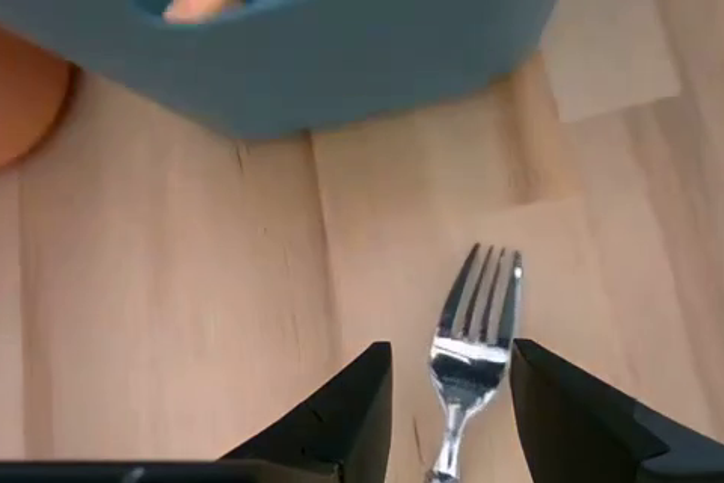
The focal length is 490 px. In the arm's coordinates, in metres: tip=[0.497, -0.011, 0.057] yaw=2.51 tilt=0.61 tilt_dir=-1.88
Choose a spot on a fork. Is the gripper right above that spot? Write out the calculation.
Fork: at (471, 335)
Going straight down, the gripper lands at: (474, 363)
Error right in the image ~ -0.001 m
Error up in the image ~ 0.009 m
Image right, in the arm's axes = (cos(yaw), sin(yaw)) = (cos(2.51), sin(2.51)) = (-0.807, 0.590)
Image up, in the arm's axes = (-sin(yaw), cos(yaw)) = (-0.590, -0.807)
Move = error right * image right + error up * image up = -0.001 * (-0.807, 0.590) + 0.009 * (-0.590, -0.807) = (-0.005, -0.008) m
Target = tip + move = (0.497, -0.011) + (-0.005, -0.008) = (0.492, -0.019) m
Distance to move = sqrt((-0.005)**2 + (-0.008)**2) = 0.009 m
Lined up (within 0.02 m)? 0.009 < 0.02, so yes
